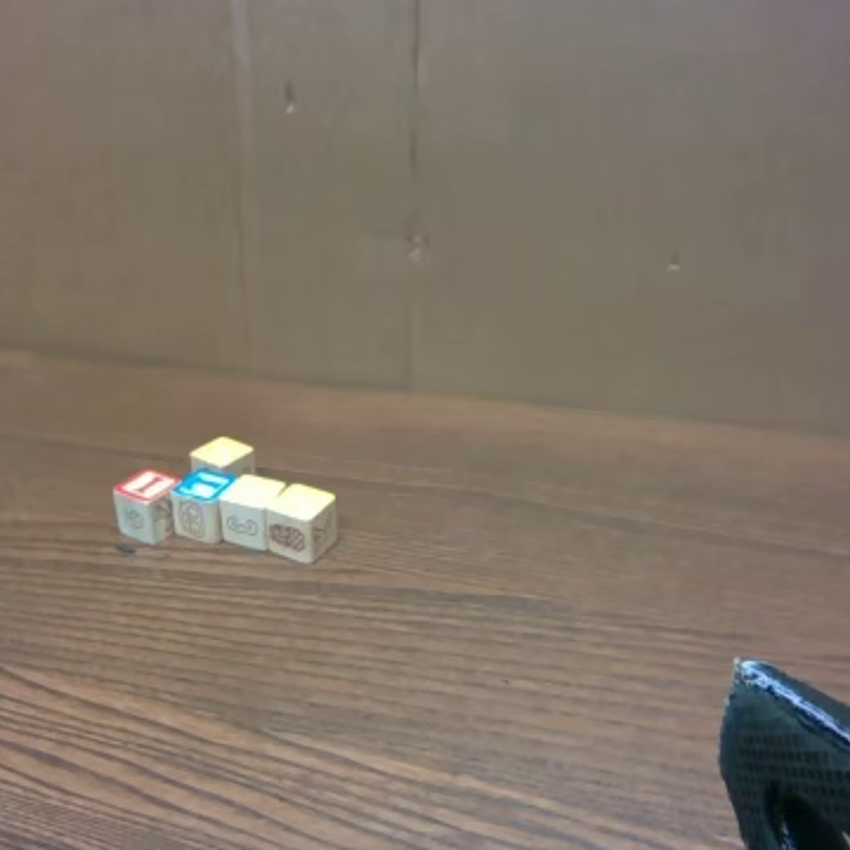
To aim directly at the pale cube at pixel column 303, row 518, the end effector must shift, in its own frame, down.
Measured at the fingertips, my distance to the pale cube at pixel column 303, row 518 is 32.6 centimetres.
